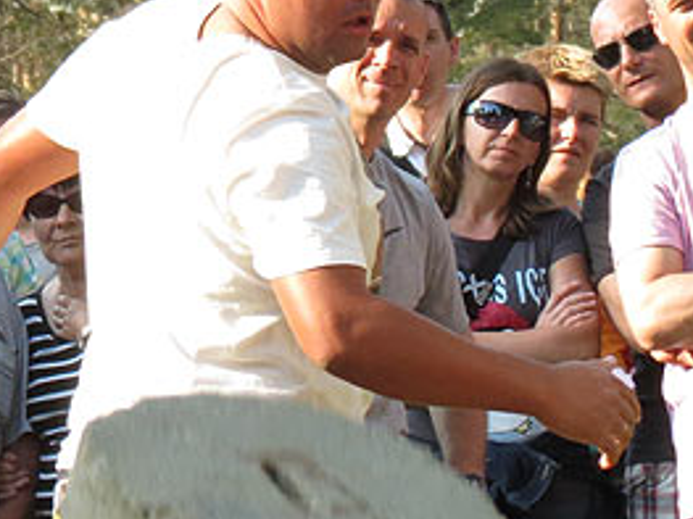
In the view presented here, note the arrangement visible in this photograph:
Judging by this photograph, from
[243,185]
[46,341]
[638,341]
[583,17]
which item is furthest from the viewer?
[583,17]

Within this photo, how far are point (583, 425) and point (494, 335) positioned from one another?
4186 mm

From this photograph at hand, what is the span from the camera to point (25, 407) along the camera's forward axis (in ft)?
38.8

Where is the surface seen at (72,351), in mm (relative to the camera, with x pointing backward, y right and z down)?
(-12065, -756, 255)

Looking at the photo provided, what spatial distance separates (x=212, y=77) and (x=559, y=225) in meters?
4.83

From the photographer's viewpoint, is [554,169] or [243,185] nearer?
[243,185]

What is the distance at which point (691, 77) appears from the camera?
397 inches

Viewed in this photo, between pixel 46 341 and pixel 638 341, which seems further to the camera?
pixel 46 341

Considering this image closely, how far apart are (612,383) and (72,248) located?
5323 mm

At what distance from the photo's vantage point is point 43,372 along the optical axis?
1202cm

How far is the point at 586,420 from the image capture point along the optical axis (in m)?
6.56

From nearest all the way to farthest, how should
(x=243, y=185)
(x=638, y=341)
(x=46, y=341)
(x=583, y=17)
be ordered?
(x=243, y=185) < (x=638, y=341) < (x=46, y=341) < (x=583, y=17)

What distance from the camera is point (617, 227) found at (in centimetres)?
1002

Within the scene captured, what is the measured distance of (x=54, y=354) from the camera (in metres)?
12.1

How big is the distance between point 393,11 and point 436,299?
1601 millimetres

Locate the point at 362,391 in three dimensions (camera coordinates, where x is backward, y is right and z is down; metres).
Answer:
(-6.89, 0.02, 0.21)

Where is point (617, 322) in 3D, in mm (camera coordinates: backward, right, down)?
(-10553, 655, 153)

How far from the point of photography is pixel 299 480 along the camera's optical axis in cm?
571

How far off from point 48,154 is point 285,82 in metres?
0.88

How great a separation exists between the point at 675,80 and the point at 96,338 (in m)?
5.54

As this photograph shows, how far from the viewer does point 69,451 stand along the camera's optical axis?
6806 millimetres

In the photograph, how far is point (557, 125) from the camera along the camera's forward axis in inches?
497
